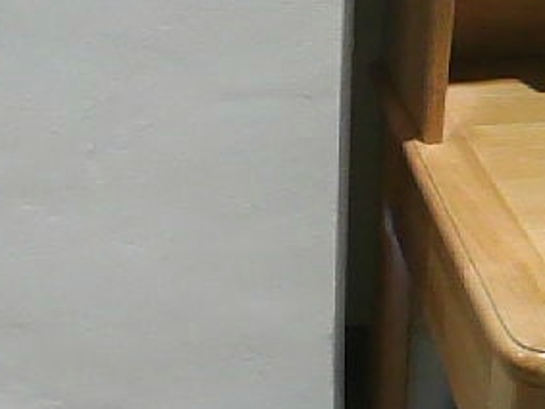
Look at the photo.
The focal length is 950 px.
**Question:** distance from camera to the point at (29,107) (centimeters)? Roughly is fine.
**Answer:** 75 centimeters

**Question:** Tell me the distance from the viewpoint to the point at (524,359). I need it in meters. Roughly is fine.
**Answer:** 0.52 meters

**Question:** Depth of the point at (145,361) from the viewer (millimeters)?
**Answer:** 850 millimeters

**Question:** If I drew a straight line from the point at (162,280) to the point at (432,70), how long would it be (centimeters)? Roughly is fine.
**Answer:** 28 centimeters

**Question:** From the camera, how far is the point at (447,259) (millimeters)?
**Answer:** 645 millimeters

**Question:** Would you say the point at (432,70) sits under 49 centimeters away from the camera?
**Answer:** no

